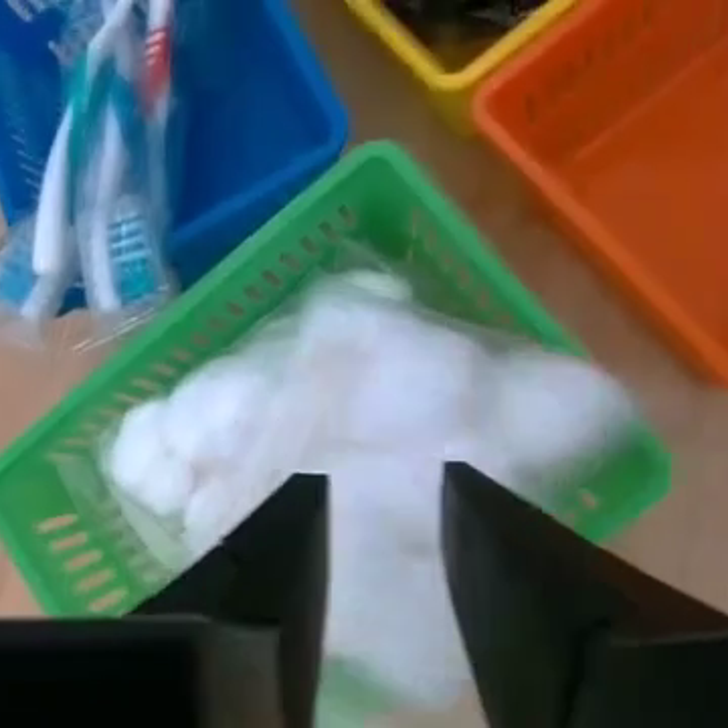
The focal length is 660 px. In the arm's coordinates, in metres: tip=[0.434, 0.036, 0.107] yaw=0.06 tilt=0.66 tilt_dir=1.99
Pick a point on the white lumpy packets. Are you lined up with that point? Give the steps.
White lumpy packets: at (356, 413)
Spot straight below the gripper: (417, 503)
Error right in the image ≈ -0.014 m
Error up in the image ≈ 0.022 m
Image right, in the arm's axes = (cos(yaw), sin(yaw)) = (cos(0.06), sin(0.06)) = (0.998, 0.060)
Image up, in the arm's axes = (-sin(yaw), cos(yaw)) = (-0.060, 0.998)
Move = error right × image right + error up × image up = -0.014 × (0.998, 0.060) + 0.022 × (-0.060, 0.998) = (-0.015, 0.021) m
New position = tip + move = (0.434, 0.036) + (-0.015, 0.021) = (0.419, 0.057) m
Length of the move = √((-0.015)² + 0.021²) = 0.026 m
Lined up (within 0.02 m)? 0.026 ≥ 0.02, so no
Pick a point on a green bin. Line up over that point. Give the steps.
Green bin: at (67, 524)
Spot straight below the gripper: (417, 503)
Error right in the image ≈ -0.107 m
Error up in the image ≈ -0.004 m
Image right, in the arm's axes = (cos(yaw), sin(yaw)) = (cos(0.06), sin(0.06)) = (0.998, 0.060)
Image up, in the arm's axes = (-sin(yaw), cos(yaw)) = (-0.060, 0.998)
Move = error right × image right + error up × image up = -0.107 × (0.998, 0.060) + (-0.004) × (-0.060, 0.998) = (-0.107, -0.010) m
New position = tip + move = (0.434, 0.036) + (-0.107, -0.010) = (0.327, 0.026) m
Length of the move = √((-0.107)² + (-0.010)²) = 0.107 m
Lined up before moving (within 0.02 m)? 0.107 ≥ 0.02, so no
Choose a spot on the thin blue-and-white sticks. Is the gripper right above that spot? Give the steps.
Thin blue-and-white sticks: at (83, 170)
Spot straight below the gripper: (417, 503)
Error right in the image ≈ -0.096 m
Error up in the image ≈ 0.100 m
Image right, in the arm's axes = (cos(yaw), sin(yaw)) = (cos(0.06), sin(0.06)) = (0.998, 0.060)
Image up, in the arm's axes = (-sin(yaw), cos(yaw)) = (-0.060, 0.998)
Move = error right × image right + error up × image up = -0.096 × (0.998, 0.060) + 0.100 × (-0.060, 0.998) = (-0.102, 0.094) m
New position = tip + move = (0.434, 0.036) + (-0.102, 0.094) = (0.332, 0.130) m
Length of the move = √((-0.102)² + 0.094²) = 0.139 m
Lined up (within 0.02 m)? 0.139 ≥ 0.02, so no
